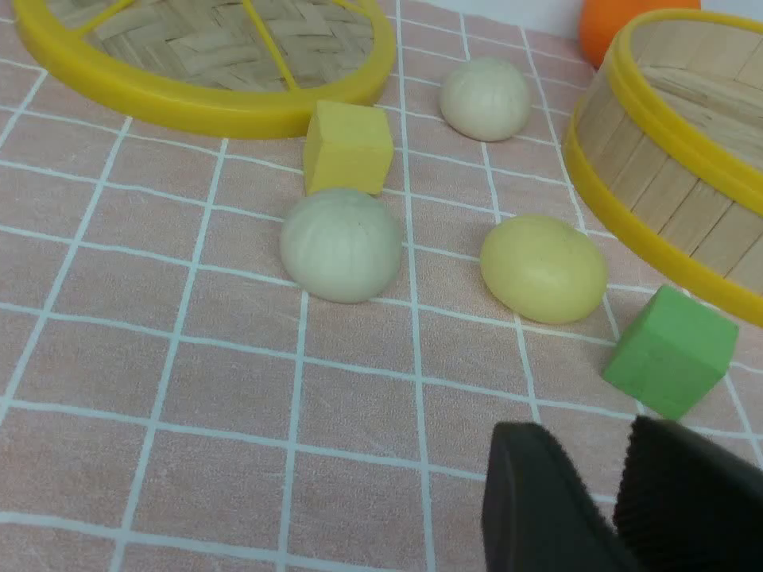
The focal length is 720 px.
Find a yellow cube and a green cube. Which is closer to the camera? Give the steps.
Yellow cube: pixel (347, 148), depth: about 33.3 cm
Green cube: pixel (668, 364), depth: about 29.2 cm
Compare the depths: 29.2 < 33.3
Closer: green cube
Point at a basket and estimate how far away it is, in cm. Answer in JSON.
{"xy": [690, 141], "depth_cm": 34.3}
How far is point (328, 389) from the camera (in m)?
0.28
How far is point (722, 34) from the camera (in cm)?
45.4
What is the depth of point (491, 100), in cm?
41.3
